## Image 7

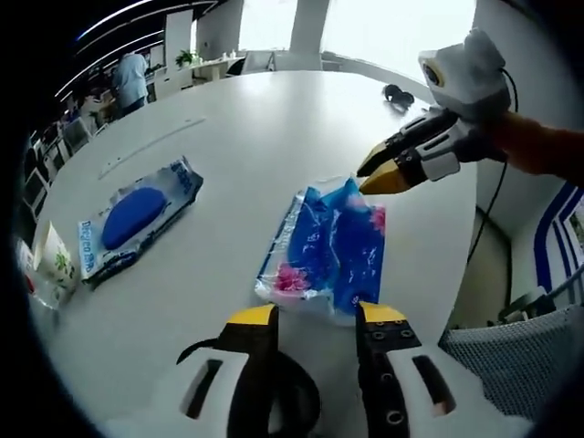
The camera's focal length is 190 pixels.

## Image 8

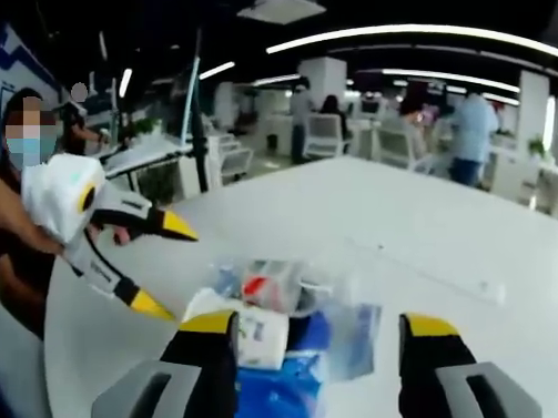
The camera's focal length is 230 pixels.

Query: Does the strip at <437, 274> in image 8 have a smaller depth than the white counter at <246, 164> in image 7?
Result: no
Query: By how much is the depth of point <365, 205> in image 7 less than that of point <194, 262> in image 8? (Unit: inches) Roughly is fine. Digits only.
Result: 7
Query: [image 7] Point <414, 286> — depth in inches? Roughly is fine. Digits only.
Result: 7
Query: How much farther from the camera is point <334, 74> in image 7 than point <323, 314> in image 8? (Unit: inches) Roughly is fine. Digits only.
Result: 30
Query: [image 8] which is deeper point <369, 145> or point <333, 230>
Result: point <369, 145>
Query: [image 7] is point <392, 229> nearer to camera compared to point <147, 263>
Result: no
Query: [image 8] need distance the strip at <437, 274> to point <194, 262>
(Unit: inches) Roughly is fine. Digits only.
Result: 16
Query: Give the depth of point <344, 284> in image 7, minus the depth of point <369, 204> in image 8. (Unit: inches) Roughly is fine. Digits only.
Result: -15
